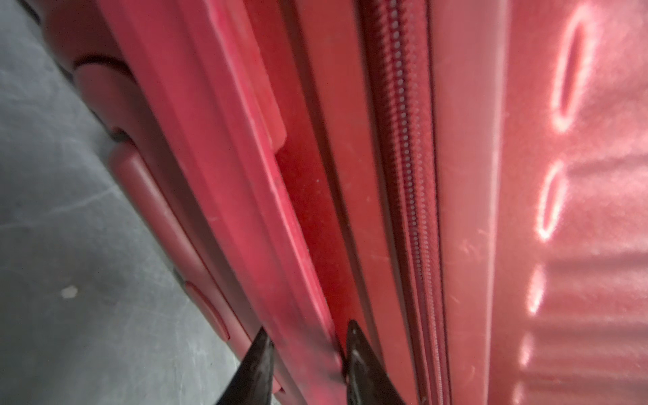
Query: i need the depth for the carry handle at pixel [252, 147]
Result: approximately 5.8 cm
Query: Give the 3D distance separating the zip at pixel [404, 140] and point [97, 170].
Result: approximately 12.7 cm
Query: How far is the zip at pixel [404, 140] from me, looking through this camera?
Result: approximately 6.5 cm
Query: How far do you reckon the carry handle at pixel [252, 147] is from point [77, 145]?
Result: approximately 9.2 cm
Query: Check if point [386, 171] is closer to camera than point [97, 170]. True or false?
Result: true
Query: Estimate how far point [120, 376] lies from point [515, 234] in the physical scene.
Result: approximately 16.3 cm
